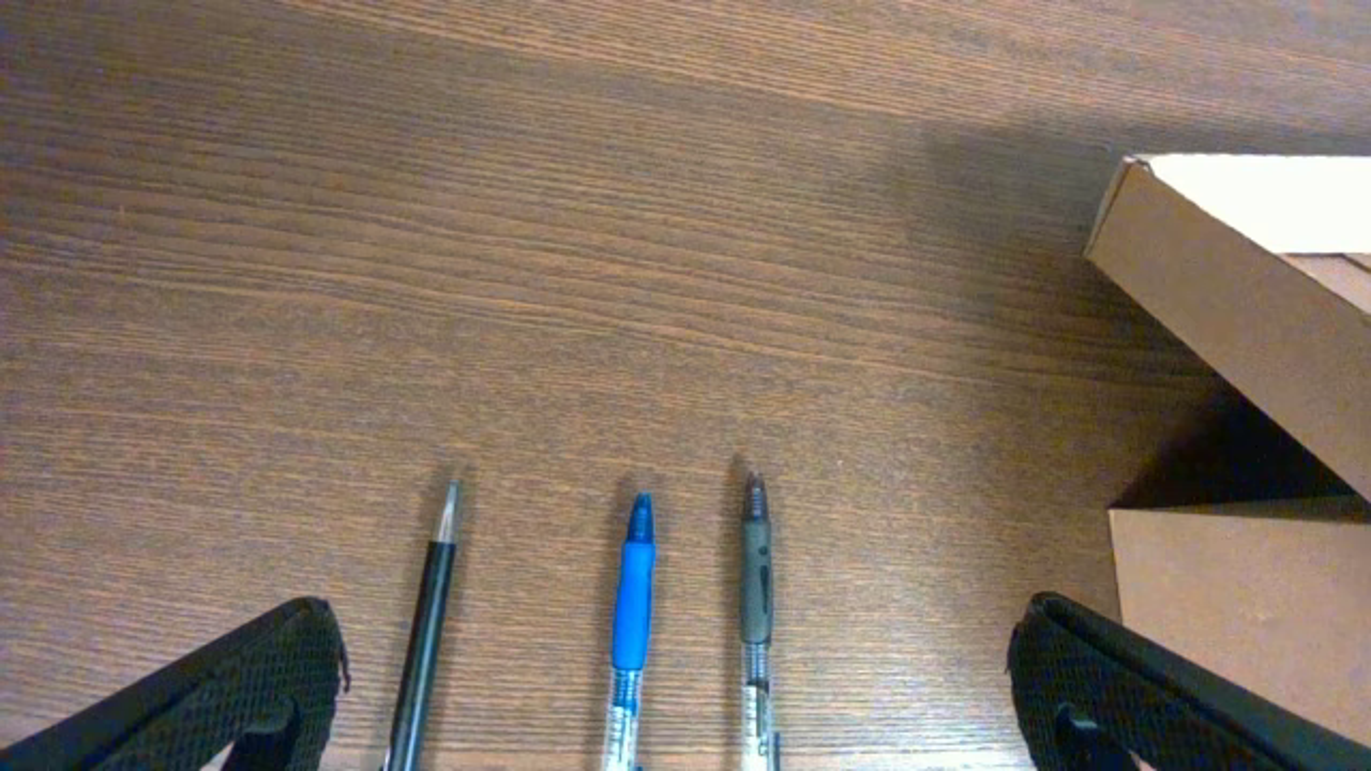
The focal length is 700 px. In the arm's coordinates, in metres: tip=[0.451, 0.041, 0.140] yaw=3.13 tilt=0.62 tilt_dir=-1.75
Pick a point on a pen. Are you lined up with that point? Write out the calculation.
Pen: at (639, 549)
Spot straight below the gripper: (636, 552)
Gap right in the picture: about 0.001 m
Gap up in the picture: about 0.001 m
Picture right, in the arm's axes = (cos(yaw), sin(yaw)) = (cos(3.13), sin(3.13)) = (-1.000, 0.012)
Picture up, in the arm's axes = (-sin(yaw), cos(yaw)) = (-0.012, -1.000)
Move = gap right * picture right + gap up * picture up = 0.001 * (-1.000, 0.012) + 0.001 * (-0.012, -1.000) = (-0.001, -0.001) m
New position = tip + move = (0.451, 0.041) + (-0.001, -0.001) = (0.450, 0.040) m
Length of the move = sqrt((-0.001)^2 + (-0.001)^2) = 0.001 m
Lined up (within 0.02 m)? 0.001 < 0.02, so yes
